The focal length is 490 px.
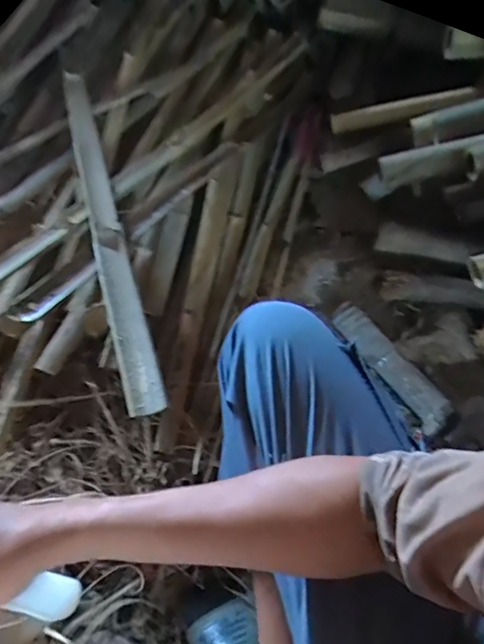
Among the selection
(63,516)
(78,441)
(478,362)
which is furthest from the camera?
(478,362)

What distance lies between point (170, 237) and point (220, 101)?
0.39 m

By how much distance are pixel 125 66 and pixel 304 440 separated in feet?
3.24

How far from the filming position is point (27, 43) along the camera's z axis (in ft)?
3.88

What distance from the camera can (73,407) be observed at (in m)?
0.80

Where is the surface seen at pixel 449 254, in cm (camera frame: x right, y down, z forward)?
(40.1, -13.1, 94.4)

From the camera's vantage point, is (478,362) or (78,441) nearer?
(78,441)

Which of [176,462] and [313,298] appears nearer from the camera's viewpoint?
[176,462]

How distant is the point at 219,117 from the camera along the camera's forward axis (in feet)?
3.58

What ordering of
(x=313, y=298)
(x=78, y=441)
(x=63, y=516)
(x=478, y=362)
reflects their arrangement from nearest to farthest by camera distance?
(x=63, y=516) → (x=78, y=441) → (x=478, y=362) → (x=313, y=298)

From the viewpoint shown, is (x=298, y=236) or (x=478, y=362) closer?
(x=478, y=362)

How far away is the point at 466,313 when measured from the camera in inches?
35.81

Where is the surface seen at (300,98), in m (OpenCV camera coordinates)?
(0.141, -0.535, 1.166)

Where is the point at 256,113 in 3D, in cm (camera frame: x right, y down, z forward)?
(3.2, -47.0, 109.8)

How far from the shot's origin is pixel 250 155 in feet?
3.57

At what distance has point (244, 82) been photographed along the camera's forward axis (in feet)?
3.60

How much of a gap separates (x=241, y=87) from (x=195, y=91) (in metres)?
0.11

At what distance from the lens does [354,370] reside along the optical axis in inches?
20.39

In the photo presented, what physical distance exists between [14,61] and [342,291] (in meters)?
0.96

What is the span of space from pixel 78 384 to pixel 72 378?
0.01 m

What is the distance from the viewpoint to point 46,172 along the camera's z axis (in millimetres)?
969

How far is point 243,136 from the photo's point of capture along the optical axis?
1125mm

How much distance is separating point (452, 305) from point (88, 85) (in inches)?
36.04
